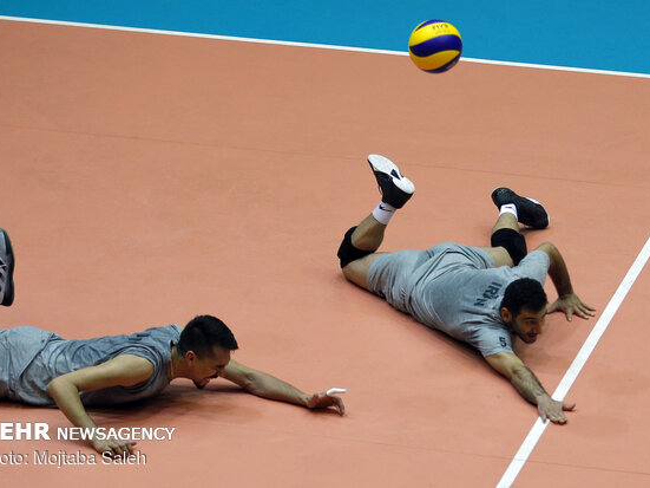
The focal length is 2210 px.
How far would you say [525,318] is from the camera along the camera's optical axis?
43.7 feet

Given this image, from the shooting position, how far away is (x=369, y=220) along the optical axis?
1566 cm

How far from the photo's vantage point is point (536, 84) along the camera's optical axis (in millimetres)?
22552

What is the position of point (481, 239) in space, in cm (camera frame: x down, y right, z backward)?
(-4, 121, -1700)

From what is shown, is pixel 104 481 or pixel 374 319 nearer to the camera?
pixel 104 481

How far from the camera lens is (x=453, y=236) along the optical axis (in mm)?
17034

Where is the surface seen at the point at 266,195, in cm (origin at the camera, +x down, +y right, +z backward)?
(-40, -48, -1811)

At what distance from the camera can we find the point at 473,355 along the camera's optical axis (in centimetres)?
1418

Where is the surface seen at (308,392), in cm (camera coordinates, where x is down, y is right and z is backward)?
(89, -10, -1321)

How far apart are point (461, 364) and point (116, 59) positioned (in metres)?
10.2

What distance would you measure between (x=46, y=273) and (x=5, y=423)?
3561 mm

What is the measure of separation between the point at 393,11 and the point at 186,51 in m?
4.05

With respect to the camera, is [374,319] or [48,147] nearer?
[374,319]

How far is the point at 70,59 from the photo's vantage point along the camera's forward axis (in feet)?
76.2

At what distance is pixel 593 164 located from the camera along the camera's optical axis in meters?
19.3

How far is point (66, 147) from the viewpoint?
19.6 meters

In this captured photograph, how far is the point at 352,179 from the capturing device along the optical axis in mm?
18829

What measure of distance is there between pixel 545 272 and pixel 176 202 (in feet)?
13.9

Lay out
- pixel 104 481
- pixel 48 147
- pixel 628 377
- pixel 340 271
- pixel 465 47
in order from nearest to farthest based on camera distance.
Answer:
pixel 104 481, pixel 628 377, pixel 340 271, pixel 48 147, pixel 465 47

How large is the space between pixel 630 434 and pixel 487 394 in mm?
1098

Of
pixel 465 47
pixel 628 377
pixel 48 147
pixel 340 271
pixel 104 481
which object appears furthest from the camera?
pixel 465 47

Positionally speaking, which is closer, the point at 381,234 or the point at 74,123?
the point at 381,234

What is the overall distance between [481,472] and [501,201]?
220 inches
